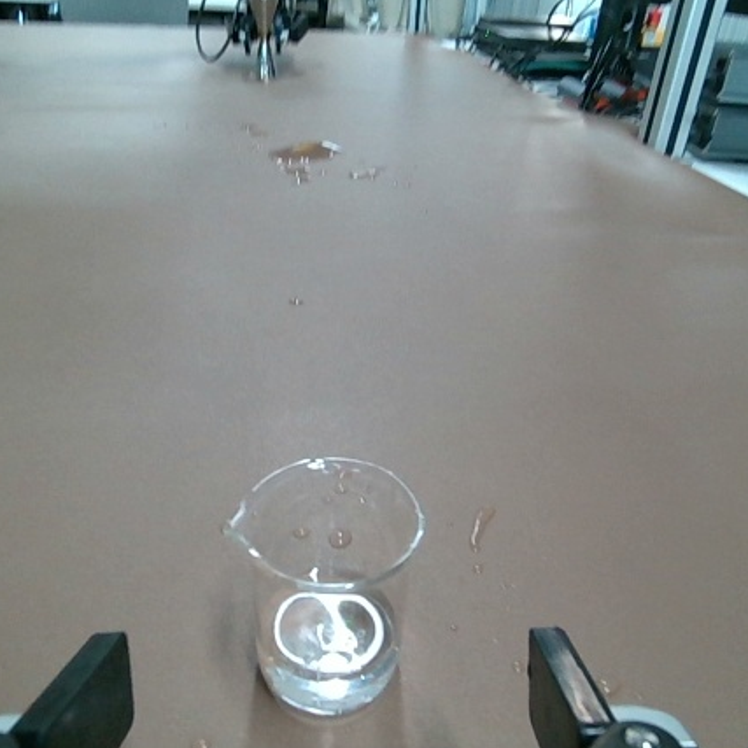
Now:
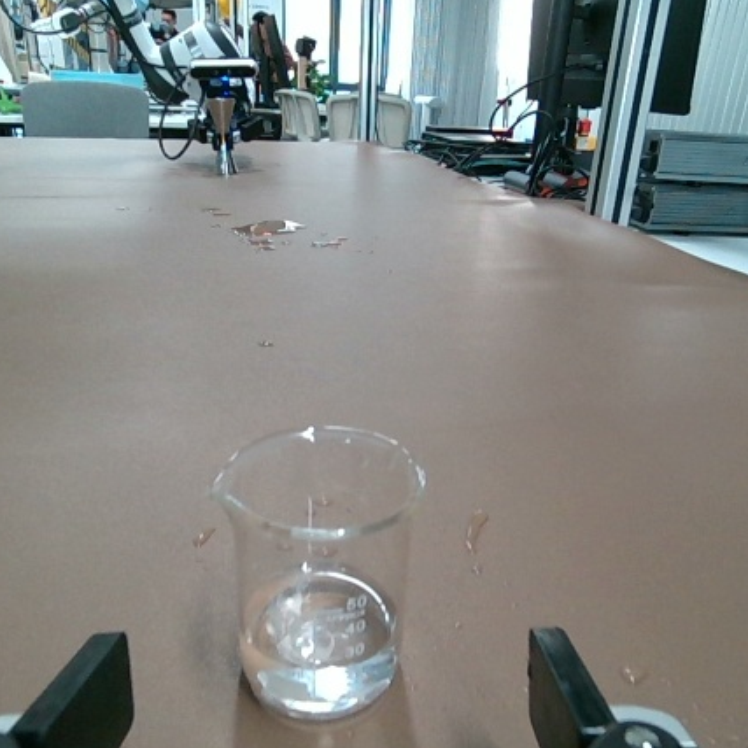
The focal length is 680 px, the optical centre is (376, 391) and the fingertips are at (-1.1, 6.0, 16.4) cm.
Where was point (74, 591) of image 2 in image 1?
[110, 574]
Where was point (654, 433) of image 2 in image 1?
[672, 419]
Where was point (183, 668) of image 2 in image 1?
[207, 657]
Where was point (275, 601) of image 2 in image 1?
[284, 610]
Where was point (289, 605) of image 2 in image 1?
[297, 612]
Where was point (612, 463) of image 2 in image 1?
[625, 452]
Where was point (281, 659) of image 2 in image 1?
[288, 662]
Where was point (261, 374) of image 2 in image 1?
[290, 338]
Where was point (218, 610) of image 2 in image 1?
[240, 600]
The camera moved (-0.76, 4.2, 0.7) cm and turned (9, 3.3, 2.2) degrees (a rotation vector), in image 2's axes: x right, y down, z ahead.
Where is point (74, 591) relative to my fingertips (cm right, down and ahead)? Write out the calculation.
Match in image 1: (110, 574)
Lens distortion: small
With the camera's turn undone = (110, 574) rotated by (-9, -3.3, -2.2) degrees = (56, 713)
Shift in y = 713 − 591 = 122 px
Pixels from centre = 713 − 391 = 322 px
Depth = (focal length × move down − pixels from centre × move ahead) ÷ shift = (680 × 4.2 − 322 × 0.7) ÷ 122 = (2856 − 225.4) ÷ 122 = 2630.6 ÷ 122 = 21.6 cm
Right of the camera = (x − centre x) × depth ÷ focal length = (74 − 376) × 21.6 ÷ 680 = -9.6 cm
Down from the camera = (y − centre y) × depth ÷ focal length = (591 − 391) × 21.6 ÷ 680 = 6.4 cm
From the fingertips = (right, down, depth) − fingertips = (-9.6, 6.4, 21.6) − (-1.1, 6.0, 16.4) = (-8.5, 0.4, 5.2) cm
Would closing now pinch that exact spot? no
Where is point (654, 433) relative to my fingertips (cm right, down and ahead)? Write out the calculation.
Match in image 1: (672, 419)
Lens distortion: small
With the camera's turn undone = (672, 419) rotated by (-9, -3.3, -2.2) degrees = (634, 515)
Shift in y = 515 − 433 = 82 px
Pixels from centre = 515 − 391 = 124 px
Depth = (focal length × move down − pixels from centre × move ahead) ÷ shift = (680 × 4.2 − 124 × 0.7) ÷ 82 = (2856 − 86.8) ÷ 82 = 2769.2 ÷ 82 = 33.8 cm
Right of the camera = (x − centre x) × depth ÷ focal length = (654 − 376) × 33.8 ÷ 680 = 13.8 cm
Down from the camera = (y − centre y) × depth ÷ focal length = (433 − 391) × 33.8 ÷ 680 = 2.1 cm
From the fingertips = (right, down, depth) − fingertips = (13.8, 2.1, 33.8) − (-1.1, 6.0, 16.4) = (14.9, -3.9, 17.4) cm
Would closing now pinch that exact spot? no
